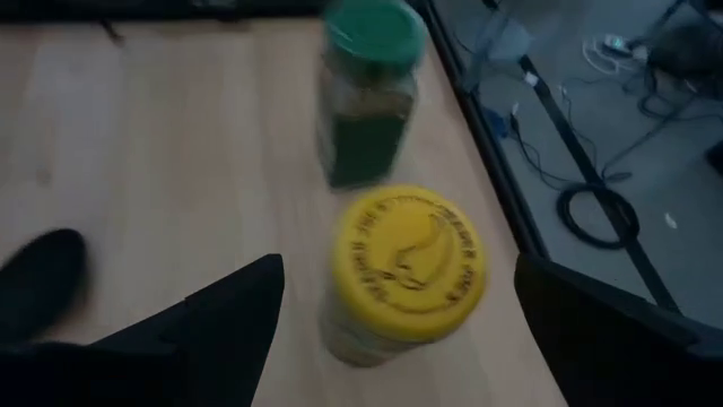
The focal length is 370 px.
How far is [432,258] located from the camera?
11.2 centimetres

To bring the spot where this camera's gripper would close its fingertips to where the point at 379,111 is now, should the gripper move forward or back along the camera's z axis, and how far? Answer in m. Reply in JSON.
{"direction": "forward", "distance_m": 0.066}

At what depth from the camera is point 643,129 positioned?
1.62 m

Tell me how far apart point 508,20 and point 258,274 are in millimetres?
2041

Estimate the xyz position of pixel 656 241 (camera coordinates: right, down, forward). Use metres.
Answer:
(1.088, 0.135, 1.358)

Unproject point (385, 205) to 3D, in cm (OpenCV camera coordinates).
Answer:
(0.7, 0.0, 11.9)

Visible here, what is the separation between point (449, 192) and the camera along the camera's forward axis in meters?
0.43

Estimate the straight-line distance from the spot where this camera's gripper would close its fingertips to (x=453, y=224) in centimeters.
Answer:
2.4

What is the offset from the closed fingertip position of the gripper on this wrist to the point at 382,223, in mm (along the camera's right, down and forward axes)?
(-5, -13, 7)

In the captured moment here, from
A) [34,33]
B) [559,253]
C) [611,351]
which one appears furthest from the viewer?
[559,253]

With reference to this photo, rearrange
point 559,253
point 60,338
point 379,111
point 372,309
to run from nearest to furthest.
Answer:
point 372,309, point 379,111, point 60,338, point 559,253

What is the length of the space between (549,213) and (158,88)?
1304mm

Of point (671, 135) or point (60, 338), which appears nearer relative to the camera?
point (60, 338)

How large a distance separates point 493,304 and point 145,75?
49.0 cm

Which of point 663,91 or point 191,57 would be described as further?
point 663,91

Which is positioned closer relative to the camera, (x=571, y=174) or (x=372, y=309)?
(x=372, y=309)

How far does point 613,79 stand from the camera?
1.76 meters

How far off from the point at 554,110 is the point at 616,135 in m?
0.28

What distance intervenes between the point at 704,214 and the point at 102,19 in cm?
196.5

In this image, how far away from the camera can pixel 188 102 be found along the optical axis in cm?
44.4

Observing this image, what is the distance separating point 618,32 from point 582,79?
510mm

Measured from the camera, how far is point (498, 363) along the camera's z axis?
34.9cm

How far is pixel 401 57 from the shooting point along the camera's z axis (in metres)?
0.16

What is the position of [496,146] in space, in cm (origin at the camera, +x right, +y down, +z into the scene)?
(16.2, -7.2, 45.3)

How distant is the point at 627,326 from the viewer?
6.6 cm

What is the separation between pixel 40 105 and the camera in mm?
416

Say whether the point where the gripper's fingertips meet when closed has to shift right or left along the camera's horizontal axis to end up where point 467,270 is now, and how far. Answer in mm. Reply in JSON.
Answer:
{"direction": "right", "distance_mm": 20}
